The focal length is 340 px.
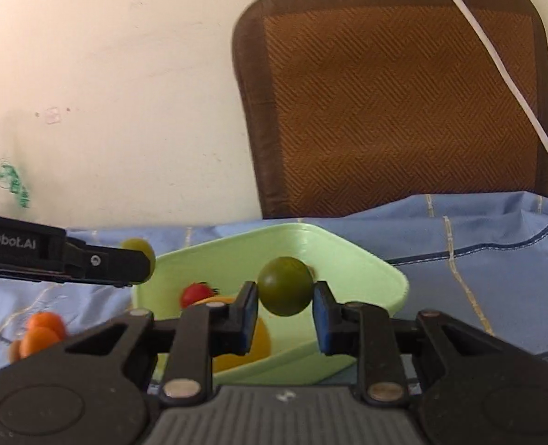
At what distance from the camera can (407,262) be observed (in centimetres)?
33.6

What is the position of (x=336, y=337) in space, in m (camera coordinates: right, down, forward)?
(0.017, 0.032, 0.092)

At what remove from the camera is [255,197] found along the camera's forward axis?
0.441m

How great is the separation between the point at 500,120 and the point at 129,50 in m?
0.477

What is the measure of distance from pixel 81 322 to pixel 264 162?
27.0cm

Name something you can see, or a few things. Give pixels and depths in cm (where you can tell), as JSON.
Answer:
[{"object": "white cable", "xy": [500, 68]}, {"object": "brown woven cushion", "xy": [398, 96], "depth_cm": 34.5}, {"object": "blue cloth", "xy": [500, 263], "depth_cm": 29.5}]

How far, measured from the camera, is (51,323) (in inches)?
10.01

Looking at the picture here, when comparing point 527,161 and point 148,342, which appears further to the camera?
point 527,161

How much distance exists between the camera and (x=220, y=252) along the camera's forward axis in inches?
12.79

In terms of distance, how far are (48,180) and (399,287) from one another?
55.3 cm

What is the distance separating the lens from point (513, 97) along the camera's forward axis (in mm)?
318

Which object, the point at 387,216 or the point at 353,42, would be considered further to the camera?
the point at 387,216

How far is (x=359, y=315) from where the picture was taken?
3.74 inches

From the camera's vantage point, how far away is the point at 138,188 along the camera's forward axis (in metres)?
0.469

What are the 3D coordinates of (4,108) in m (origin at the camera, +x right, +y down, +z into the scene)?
(-0.488, -0.199, 0.457)

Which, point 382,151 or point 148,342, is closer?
point 148,342

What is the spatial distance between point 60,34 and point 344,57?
0.418 meters

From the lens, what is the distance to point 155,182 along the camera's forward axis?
0.461 metres
